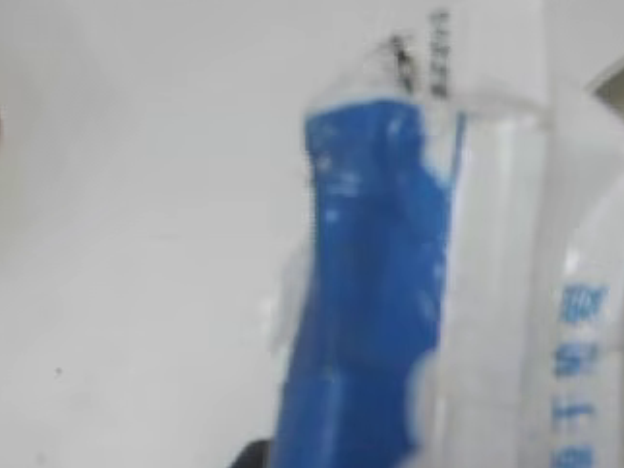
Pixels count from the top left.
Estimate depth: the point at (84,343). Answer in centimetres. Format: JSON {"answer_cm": 27.0}
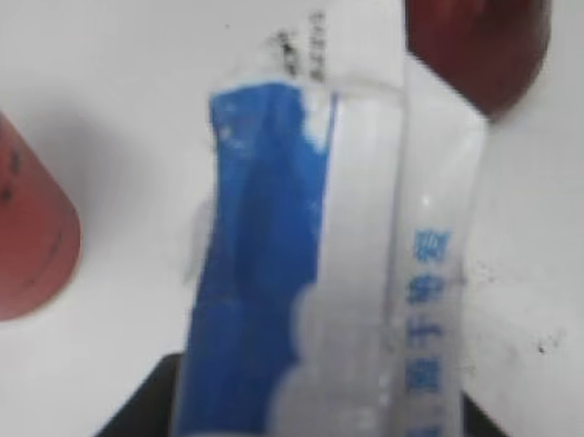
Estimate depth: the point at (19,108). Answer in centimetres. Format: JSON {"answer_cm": 28.5}
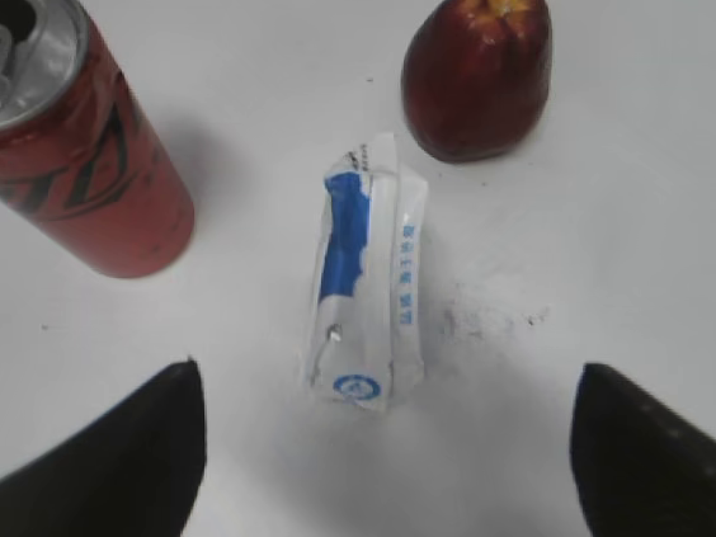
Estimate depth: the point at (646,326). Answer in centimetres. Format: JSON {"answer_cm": 28.4}
